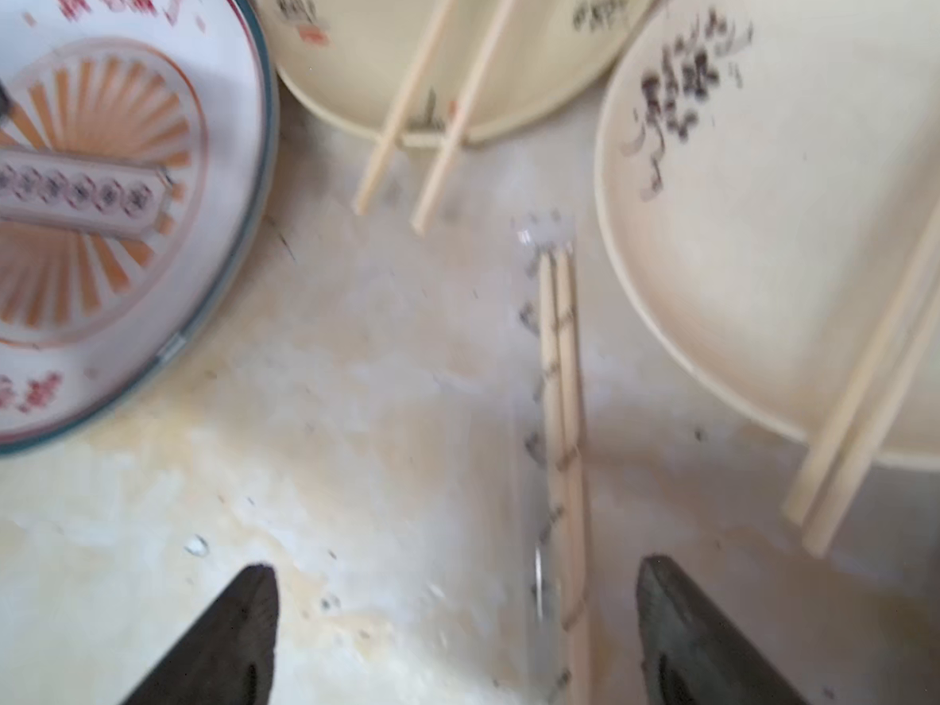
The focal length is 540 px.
> Could the gripper sweep through the whole left half of the photo and hit the part of the cream plate at 766,203?
No
> With pixel columns counted from the left edge, is the centre column minus the flowered plate at 45,269's column positive or negative?
Positive
> Sliding the camera sideways to get the cream plate at 766,203 out of the shot quickest, which way should it move, right or left?
Left
